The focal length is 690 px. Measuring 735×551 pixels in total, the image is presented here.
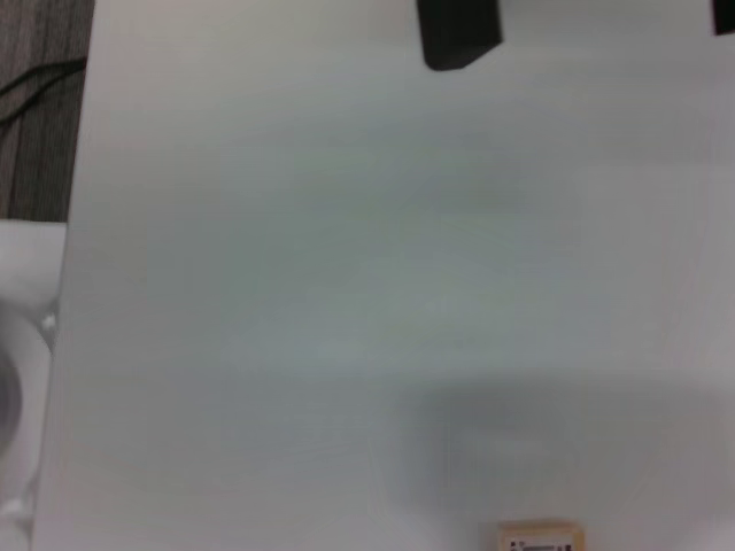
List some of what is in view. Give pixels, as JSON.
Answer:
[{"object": "eraser", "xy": [540, 537]}]

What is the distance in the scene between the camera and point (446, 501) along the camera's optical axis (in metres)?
0.198

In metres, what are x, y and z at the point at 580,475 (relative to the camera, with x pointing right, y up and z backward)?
(0.058, -0.056, -0.198)

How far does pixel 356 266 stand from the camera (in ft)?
0.698

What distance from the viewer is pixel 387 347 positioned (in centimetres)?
20.8

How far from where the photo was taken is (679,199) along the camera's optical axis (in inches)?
8.29

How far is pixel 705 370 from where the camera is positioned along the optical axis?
0.659ft

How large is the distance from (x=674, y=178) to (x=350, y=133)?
0.100 meters

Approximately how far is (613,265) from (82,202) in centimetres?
16.6

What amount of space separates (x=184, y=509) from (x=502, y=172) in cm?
13.8

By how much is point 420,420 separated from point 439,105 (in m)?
0.098

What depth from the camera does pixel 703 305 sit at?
0.671 feet

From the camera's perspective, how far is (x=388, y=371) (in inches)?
8.12

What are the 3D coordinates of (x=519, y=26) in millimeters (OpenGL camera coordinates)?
(46, 80, -224)

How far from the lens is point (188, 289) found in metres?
0.215
